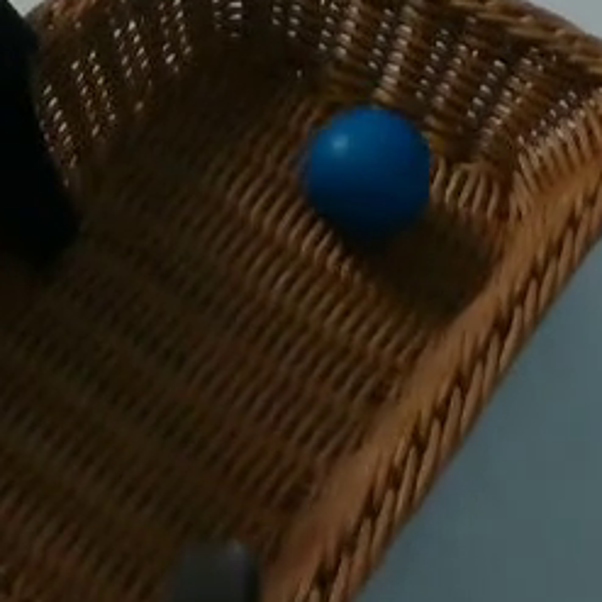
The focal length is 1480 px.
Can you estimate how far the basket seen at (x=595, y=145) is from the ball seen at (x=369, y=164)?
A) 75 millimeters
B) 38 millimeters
A) 75 millimeters
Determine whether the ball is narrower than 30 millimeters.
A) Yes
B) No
B) No
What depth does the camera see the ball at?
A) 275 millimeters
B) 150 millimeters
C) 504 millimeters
C) 504 millimeters
